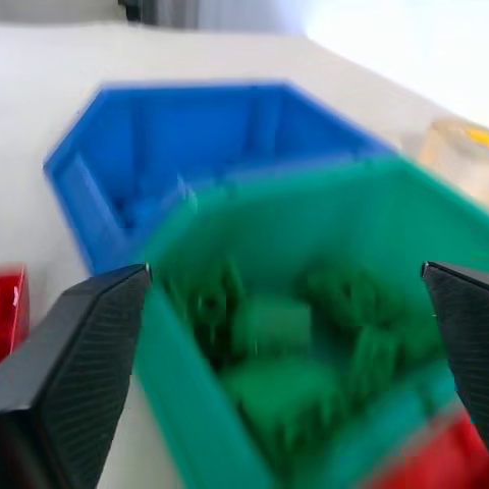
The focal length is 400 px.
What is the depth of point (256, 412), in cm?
13.1
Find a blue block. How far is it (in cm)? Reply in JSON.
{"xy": [145, 147], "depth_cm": 27.5}
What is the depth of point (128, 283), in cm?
8.7
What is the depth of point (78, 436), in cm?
6.1
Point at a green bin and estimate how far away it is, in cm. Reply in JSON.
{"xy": [382, 214], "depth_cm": 25.3}
